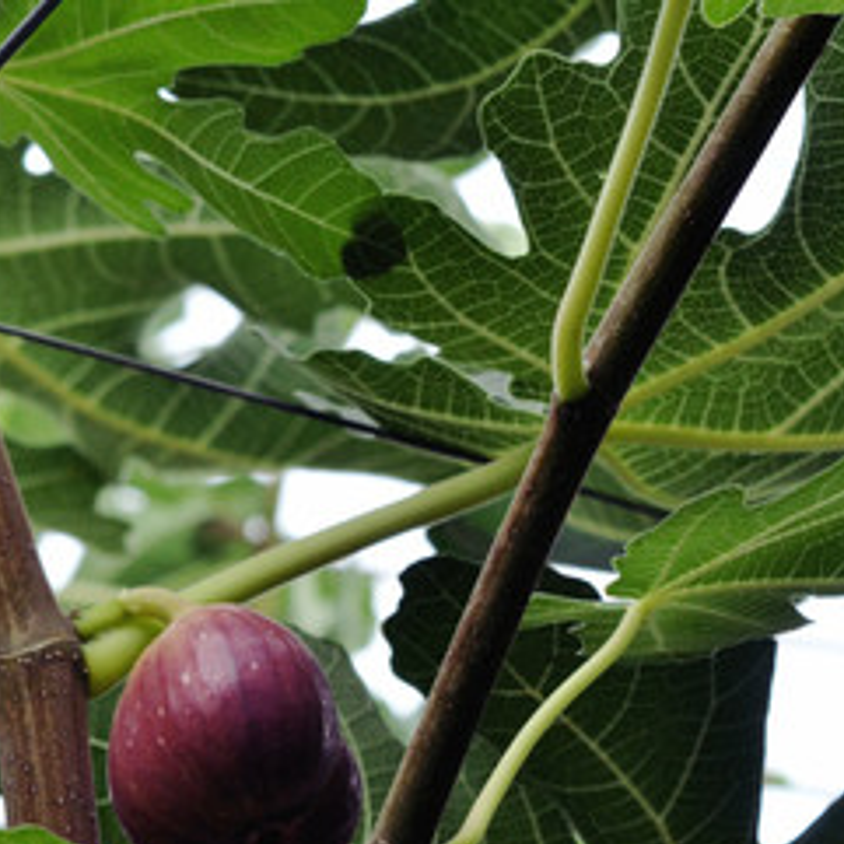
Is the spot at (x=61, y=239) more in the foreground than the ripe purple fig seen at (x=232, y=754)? No.
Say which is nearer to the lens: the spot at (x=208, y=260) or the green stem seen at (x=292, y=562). The green stem seen at (x=292, y=562), by the look of it.
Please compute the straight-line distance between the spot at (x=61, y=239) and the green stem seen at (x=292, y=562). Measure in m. 0.311 metres
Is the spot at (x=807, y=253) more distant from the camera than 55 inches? No.
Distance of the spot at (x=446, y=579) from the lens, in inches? Looks like 30.2 inches.
